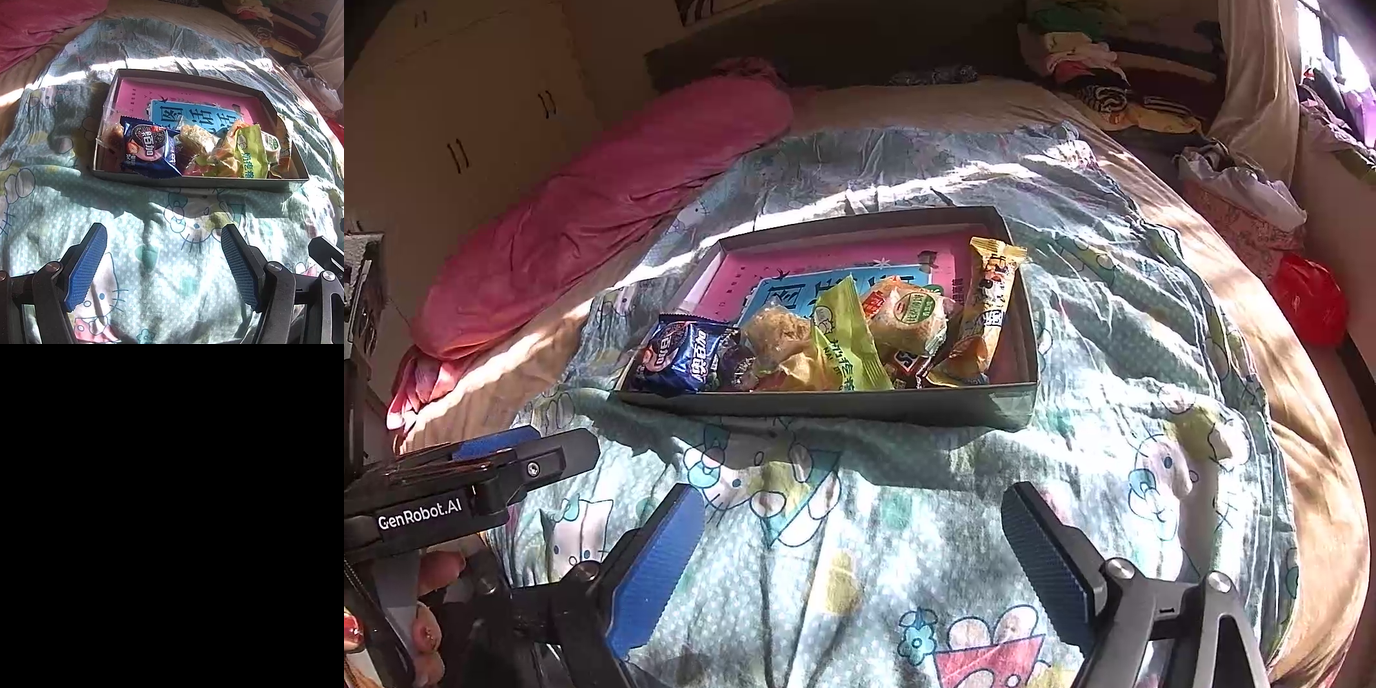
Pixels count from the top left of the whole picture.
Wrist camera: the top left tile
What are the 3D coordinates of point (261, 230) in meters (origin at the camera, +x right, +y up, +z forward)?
(0.119, -0.077, 0.239)

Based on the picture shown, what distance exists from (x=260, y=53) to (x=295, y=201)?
0.649 meters

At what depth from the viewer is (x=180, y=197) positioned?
0.231 metres

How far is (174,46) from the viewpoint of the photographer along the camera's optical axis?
1.640ft

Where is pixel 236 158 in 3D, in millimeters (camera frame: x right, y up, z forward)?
(81, 16, 239)

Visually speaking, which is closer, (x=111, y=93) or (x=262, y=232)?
(x=262, y=232)

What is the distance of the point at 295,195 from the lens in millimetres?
263

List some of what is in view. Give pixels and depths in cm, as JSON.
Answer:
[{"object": "shallow grey cardboard box", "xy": [196, 181], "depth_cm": 22.0}, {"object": "dark blue cookie pack", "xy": [149, 150], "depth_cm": 20.1}, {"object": "green packet", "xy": [251, 153], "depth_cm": 23.8}]

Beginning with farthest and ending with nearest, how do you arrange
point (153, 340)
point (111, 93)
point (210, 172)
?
point (111, 93), point (210, 172), point (153, 340)

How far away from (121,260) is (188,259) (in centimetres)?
7.0

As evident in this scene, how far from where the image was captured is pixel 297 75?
1171 mm

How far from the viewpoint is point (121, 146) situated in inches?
9.01

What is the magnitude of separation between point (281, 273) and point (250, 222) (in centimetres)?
18.4

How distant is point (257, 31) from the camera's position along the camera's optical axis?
116.7 cm

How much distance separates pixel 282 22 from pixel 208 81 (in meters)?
1.600

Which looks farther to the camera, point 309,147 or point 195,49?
point 195,49

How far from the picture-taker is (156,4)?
1.015 m

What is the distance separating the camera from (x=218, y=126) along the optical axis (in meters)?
0.316
